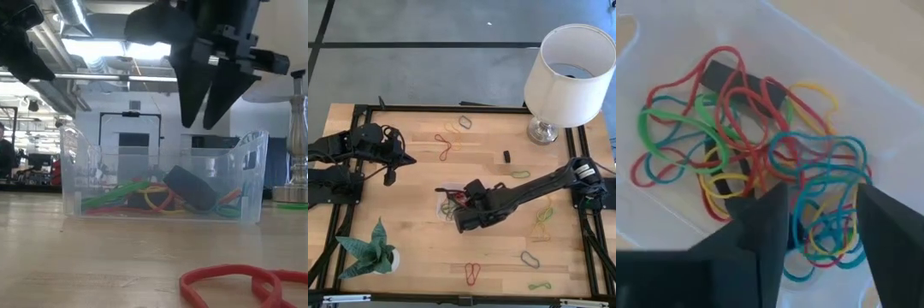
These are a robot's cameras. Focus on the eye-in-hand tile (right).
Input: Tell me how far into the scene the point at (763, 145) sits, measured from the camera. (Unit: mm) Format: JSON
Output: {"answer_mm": 185}
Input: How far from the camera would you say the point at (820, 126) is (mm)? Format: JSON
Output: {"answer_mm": 201}
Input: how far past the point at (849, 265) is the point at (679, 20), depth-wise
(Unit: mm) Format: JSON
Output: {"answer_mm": 42}
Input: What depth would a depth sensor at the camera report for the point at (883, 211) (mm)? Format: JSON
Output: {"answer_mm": 77}
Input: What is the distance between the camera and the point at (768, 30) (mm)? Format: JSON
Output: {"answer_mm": 216}
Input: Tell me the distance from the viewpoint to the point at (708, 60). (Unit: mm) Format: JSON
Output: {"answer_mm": 210}
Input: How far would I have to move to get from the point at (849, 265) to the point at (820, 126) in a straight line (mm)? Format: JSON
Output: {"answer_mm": 97}
